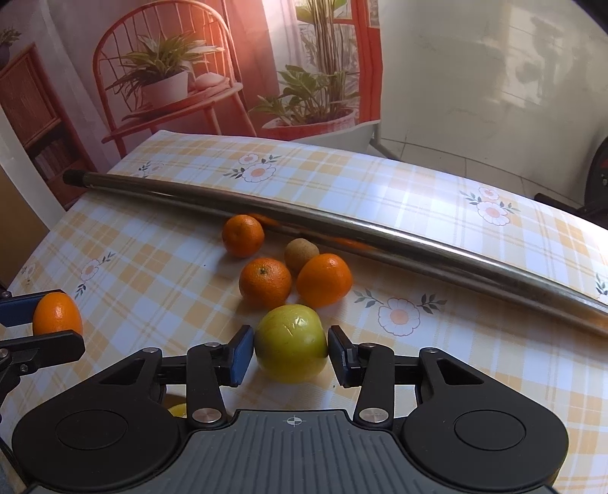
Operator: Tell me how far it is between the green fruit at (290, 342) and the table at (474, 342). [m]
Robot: 0.135 m.
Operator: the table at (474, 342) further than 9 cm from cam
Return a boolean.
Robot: True
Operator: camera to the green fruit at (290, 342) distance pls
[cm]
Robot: 13.2 cm.
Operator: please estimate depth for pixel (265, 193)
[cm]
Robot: 29.3 cm.
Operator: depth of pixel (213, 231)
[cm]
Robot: 26.7 cm.
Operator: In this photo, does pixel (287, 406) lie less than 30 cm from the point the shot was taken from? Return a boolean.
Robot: True
